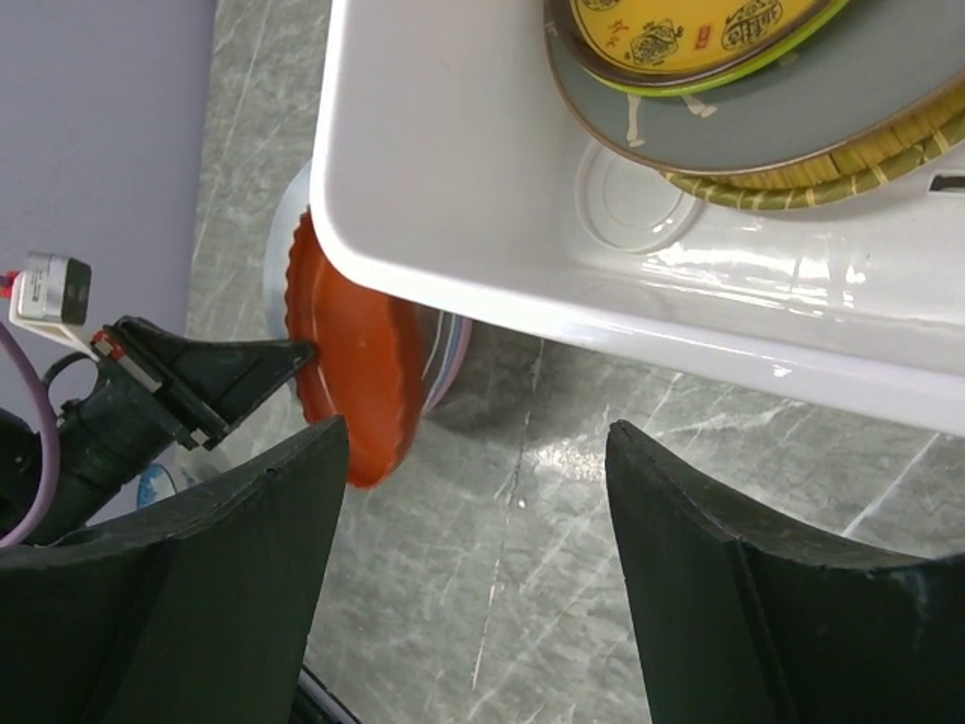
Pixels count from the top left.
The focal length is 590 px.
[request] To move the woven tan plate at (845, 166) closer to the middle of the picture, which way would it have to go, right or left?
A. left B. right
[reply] A
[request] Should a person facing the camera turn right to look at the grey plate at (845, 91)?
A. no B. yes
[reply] A
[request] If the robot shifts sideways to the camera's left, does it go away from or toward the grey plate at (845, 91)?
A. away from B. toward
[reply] A
